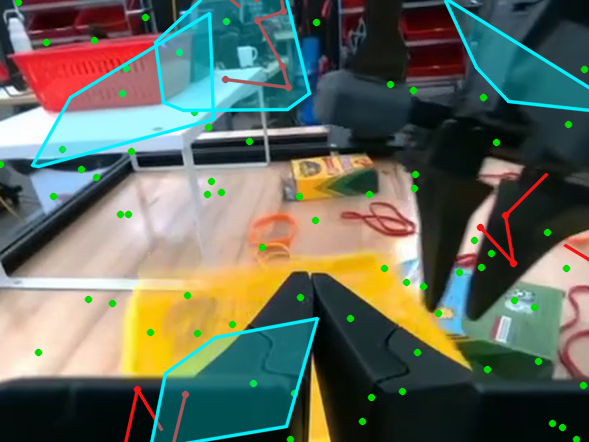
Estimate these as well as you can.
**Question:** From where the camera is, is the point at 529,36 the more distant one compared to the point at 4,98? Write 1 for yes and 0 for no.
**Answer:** 0

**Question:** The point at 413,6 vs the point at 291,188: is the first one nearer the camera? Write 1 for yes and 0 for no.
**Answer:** 0

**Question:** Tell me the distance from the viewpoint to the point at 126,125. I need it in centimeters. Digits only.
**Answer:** 33.7

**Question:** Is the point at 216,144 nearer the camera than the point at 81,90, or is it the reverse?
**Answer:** point at 81,90

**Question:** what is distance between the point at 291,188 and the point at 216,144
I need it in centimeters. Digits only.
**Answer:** 20.8

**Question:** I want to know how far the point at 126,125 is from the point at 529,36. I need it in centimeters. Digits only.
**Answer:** 28.0

